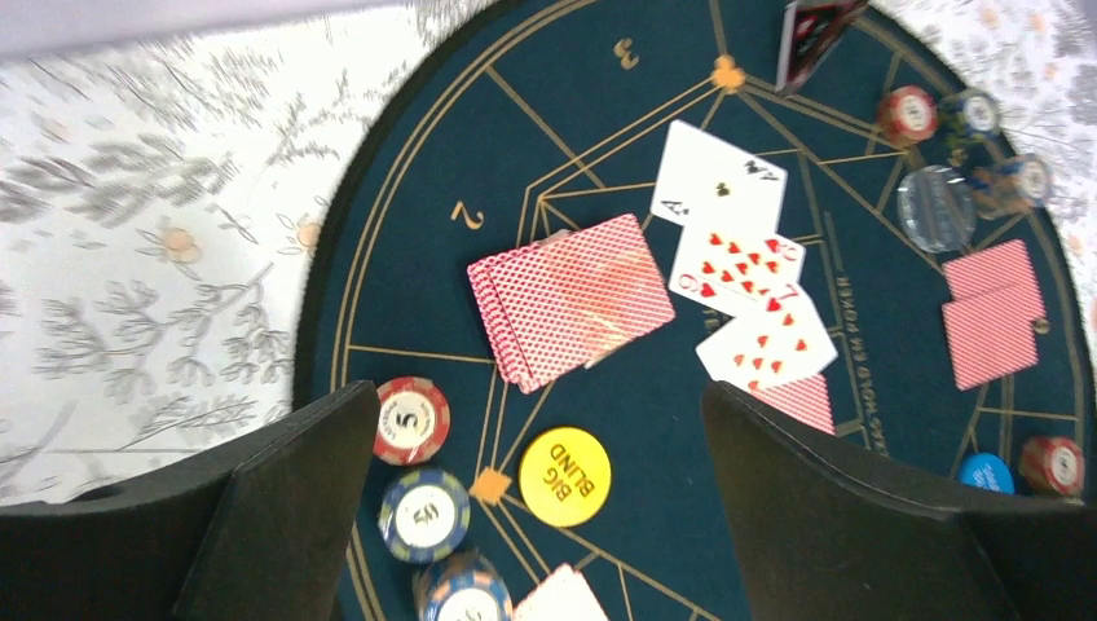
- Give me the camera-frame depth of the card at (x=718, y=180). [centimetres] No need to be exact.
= 35
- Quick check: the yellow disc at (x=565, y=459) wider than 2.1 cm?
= yes
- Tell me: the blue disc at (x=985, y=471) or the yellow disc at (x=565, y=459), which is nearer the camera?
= yellow disc
